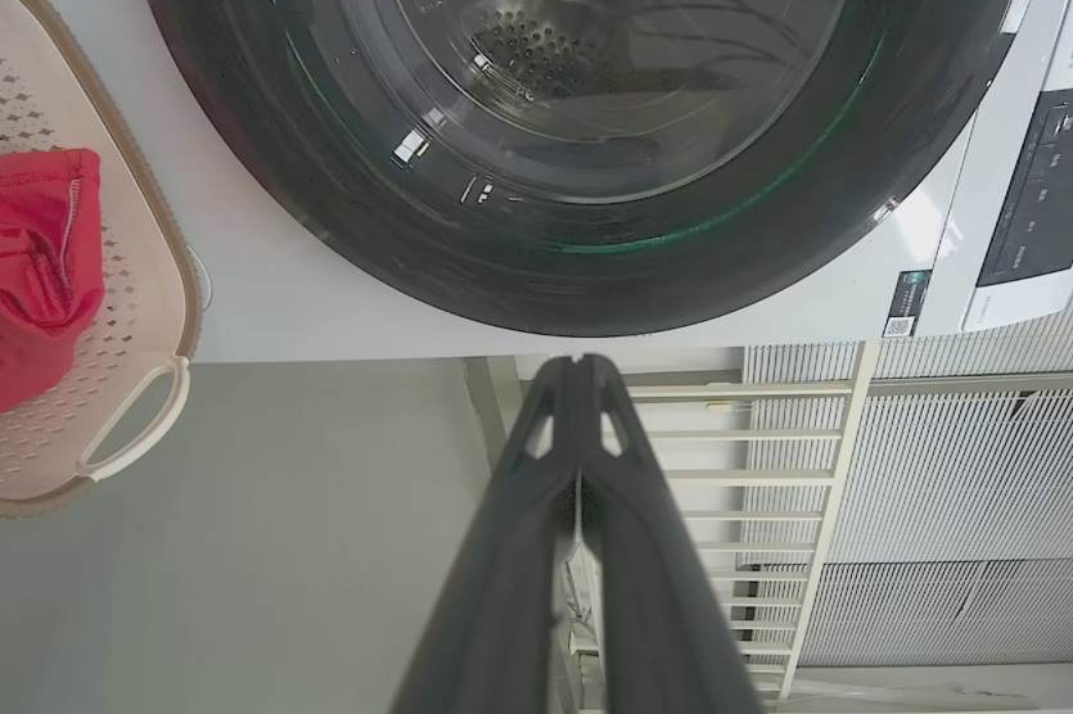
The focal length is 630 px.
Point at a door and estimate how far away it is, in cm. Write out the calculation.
Position in the image: (910, 145)
Edges: (186, 80), (991, 80)
Size in pixels = 991 − 186 = 805 px
True size ≈ 45.6 cm
Distance = focal length × true size ÷ size in pixels = 630 × 45.6 ÷ 805 = 35.7 cm
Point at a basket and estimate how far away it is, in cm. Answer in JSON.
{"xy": [139, 208], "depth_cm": 43.4}
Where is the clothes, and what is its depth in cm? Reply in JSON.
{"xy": [9, 247], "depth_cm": 29.8}
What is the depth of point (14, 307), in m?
0.295
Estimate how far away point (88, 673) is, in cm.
50.2
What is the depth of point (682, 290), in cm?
42.8
